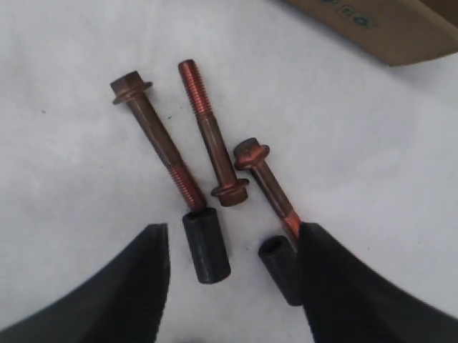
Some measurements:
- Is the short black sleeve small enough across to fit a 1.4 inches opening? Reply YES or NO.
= YES
